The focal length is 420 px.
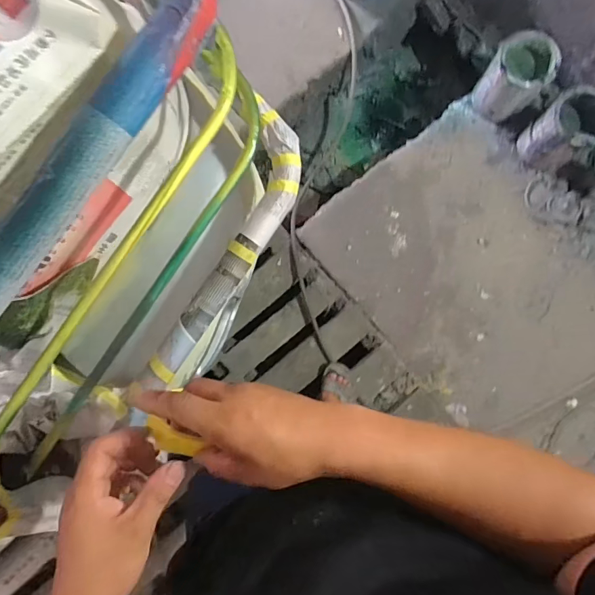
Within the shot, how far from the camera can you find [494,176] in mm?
1380

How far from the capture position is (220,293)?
544 mm

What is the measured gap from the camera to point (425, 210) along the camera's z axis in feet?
4.46

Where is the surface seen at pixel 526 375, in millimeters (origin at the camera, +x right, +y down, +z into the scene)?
(723, 245, 1348)

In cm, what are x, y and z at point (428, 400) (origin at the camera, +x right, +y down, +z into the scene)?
(39.5, 31.2, 128.5)

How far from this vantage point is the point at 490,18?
1410mm

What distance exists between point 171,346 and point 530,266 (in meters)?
1.24

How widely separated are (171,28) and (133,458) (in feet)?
1.12

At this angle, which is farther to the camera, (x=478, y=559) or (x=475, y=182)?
(x=475, y=182)

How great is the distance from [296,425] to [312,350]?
1.02 meters

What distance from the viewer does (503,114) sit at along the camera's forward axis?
1.35 meters

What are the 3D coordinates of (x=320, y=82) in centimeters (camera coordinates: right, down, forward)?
(8.0, -76.4, 148.2)

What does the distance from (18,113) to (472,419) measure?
1.37m

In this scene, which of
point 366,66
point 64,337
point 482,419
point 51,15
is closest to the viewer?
point 51,15

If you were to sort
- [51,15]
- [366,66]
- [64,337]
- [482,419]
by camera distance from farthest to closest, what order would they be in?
[366,66] → [482,419] → [64,337] → [51,15]

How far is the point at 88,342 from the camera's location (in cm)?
59.7

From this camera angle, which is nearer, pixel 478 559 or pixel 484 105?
pixel 478 559

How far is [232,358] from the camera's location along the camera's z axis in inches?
52.72

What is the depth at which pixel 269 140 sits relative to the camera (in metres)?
0.55

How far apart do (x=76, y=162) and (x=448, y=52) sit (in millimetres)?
1655

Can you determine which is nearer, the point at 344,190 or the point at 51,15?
the point at 51,15

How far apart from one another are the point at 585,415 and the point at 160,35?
156.1cm

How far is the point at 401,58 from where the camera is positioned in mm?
1663
